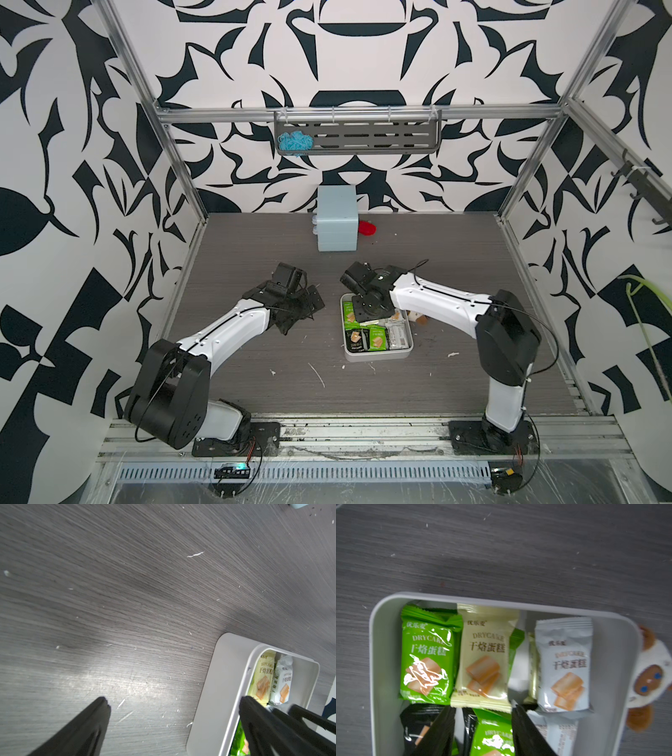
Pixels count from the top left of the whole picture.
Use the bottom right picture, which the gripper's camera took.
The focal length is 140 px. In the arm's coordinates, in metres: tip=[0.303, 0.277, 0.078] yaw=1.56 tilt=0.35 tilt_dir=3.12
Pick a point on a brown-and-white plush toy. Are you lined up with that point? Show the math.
Brown-and-white plush toy: pixel (651, 675)
Going straight down, the gripper lands at: (488, 693)
Offset right in the image ≈ 0.145 m
Offset up in the image ≈ 0.012 m
Image right, in the arm's axes = (cos(yaw), sin(yaw)) = (cos(1.56), sin(1.56)) = (0.011, 1.000)
Image up, in the arm's axes = (-sin(yaw), cos(yaw)) = (-1.000, 0.011)
Move = offset right × image right + offset up × image up = 0.145 × (0.011, 1.000) + 0.012 × (-1.000, 0.011) = (-0.010, 0.145) m
New position = tip + move = (0.303, 0.277) + (-0.010, 0.145) = (0.293, 0.422) m
Length of the move = √((-0.010)² + 0.145²) = 0.145 m
Lined up (within 0.02 m)? 0.145 ≥ 0.02, so no
